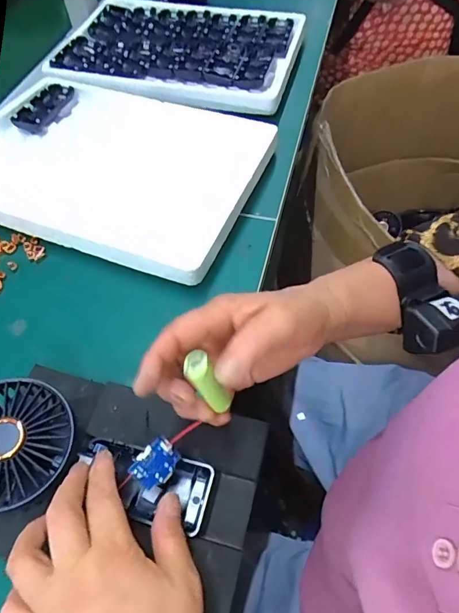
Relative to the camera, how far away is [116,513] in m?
0.25

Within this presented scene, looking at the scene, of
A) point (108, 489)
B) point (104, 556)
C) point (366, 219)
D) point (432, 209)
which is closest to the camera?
point (104, 556)

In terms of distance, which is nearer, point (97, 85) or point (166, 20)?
point (97, 85)

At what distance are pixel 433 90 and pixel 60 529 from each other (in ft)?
3.04

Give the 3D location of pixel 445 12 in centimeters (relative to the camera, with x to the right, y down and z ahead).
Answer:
(44.5, -60.6, 86.7)

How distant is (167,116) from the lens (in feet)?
1.84

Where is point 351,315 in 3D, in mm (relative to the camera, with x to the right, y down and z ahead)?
(89, 7, 307)

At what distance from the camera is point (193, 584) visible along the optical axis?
0.23 metres

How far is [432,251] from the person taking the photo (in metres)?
0.32

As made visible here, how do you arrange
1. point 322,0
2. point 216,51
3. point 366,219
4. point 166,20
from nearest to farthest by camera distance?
point 366,219
point 216,51
point 166,20
point 322,0

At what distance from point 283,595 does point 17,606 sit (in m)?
0.31

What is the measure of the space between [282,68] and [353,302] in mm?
454

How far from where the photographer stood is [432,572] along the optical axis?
19.6 centimetres

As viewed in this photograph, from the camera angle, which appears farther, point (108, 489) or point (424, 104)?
point (424, 104)

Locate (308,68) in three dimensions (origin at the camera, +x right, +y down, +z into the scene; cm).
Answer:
(12.3, -36.9, 65.8)

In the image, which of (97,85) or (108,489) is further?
(97,85)

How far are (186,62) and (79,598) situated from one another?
635 mm

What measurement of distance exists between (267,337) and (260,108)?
1.370ft

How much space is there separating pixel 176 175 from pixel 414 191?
0.68 metres

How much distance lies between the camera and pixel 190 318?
0.27 m

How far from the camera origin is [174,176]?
1.987ft

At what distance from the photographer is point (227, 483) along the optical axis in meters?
0.30

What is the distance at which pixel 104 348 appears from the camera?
39.9 centimetres
